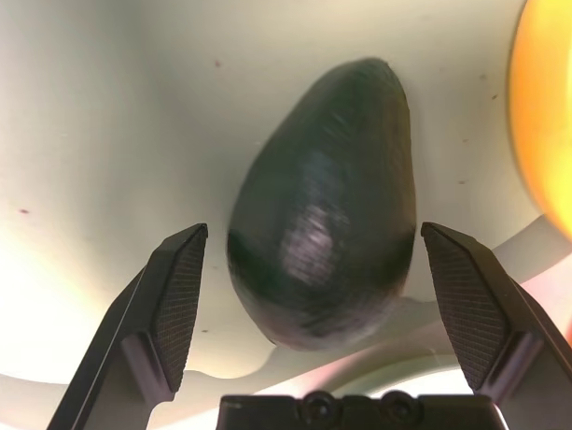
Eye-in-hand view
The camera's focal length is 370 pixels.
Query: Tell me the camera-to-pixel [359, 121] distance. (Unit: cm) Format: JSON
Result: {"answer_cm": 10.2}
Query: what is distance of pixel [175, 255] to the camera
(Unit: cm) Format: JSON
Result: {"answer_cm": 9.4}
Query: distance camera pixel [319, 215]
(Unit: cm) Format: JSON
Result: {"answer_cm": 9.5}
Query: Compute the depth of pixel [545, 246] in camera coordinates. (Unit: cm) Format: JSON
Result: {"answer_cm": 17.3}
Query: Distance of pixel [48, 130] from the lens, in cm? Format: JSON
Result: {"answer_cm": 11.8}
